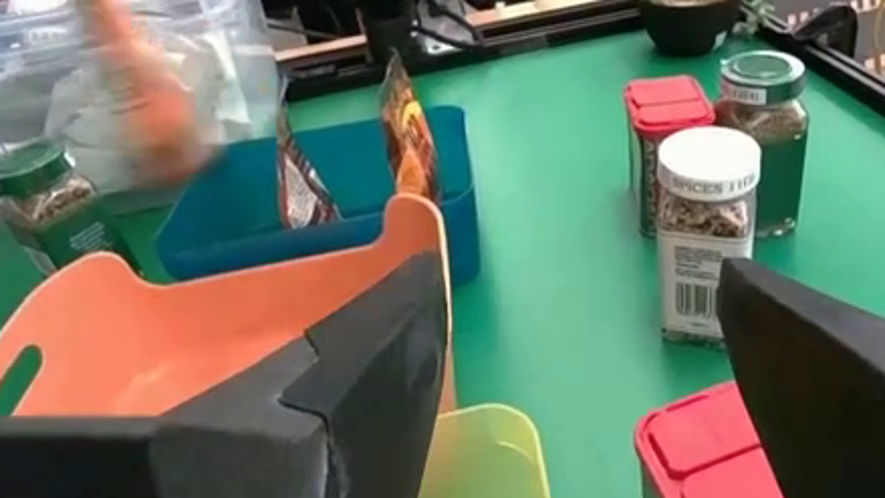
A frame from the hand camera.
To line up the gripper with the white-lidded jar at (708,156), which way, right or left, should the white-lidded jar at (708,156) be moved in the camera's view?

left

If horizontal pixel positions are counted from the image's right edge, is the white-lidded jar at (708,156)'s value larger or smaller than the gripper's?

smaller

